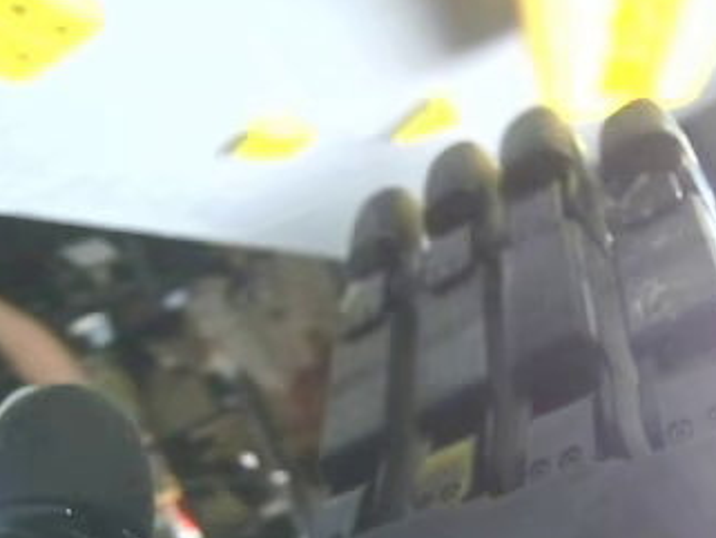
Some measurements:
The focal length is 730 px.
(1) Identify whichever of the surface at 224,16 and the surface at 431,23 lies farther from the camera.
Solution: surface at 431,23
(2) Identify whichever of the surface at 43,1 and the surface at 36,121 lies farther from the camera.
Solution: surface at 36,121
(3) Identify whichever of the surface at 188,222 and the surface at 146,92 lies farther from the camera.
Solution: surface at 188,222
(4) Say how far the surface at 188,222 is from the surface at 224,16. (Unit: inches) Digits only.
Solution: 7.0
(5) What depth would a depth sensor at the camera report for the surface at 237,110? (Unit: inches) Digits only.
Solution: 14.8
